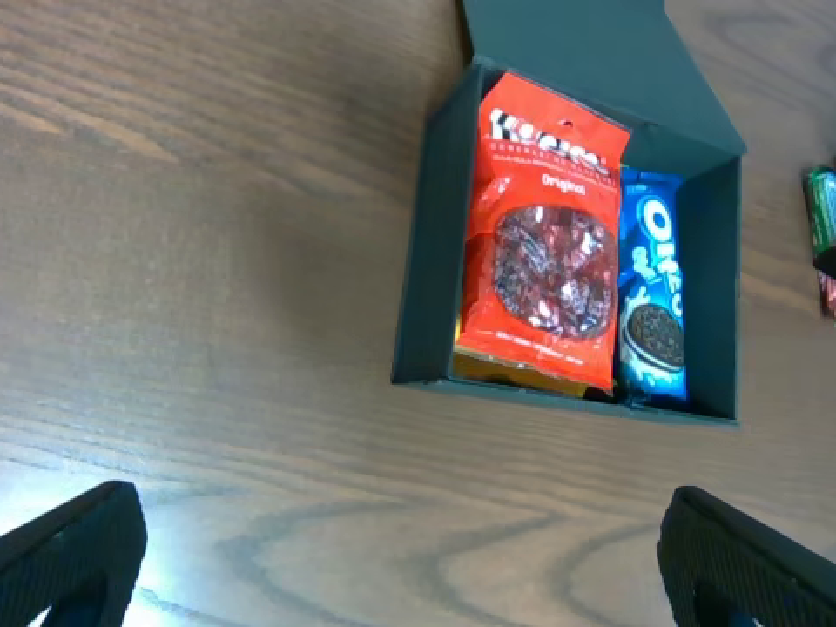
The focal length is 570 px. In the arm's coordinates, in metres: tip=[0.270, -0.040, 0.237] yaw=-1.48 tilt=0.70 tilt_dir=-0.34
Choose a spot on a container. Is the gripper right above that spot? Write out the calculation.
Container: pixel (425, 253)
Spot straight below the gripper: (253, 440)
Error right in the image ≈ 0.094 m
Error up in the image ≈ 0.113 m
Image right, in the arm's axes = (cos(yaw), sin(yaw)) = (cos(-1.48), sin(-1.48)) = (0.091, -0.996)
Image up, in the arm's axes = (-sin(yaw), cos(yaw)) = (0.996, 0.091)
Move = error right × image right + error up × image up = 0.094 × (0.091, -0.996) + 0.113 × (0.996, 0.091) = (0.121, -0.083) m
Goal = tip + move = (0.270, -0.040) + (0.121, -0.083) = (0.391, -0.123) m
Distance to move = √(0.121² + (-0.083)²) = 0.147 m
Lined up (within 0.02 m)? 0.147 ≥ 0.02, so no
